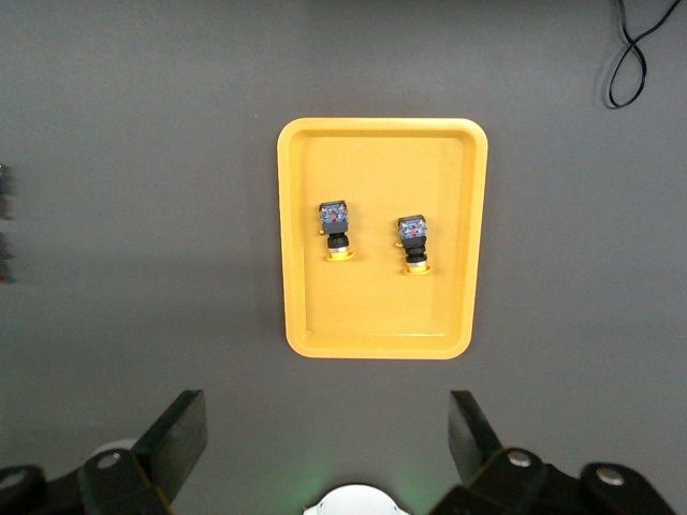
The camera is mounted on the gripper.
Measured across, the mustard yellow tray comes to 10.4 inches.
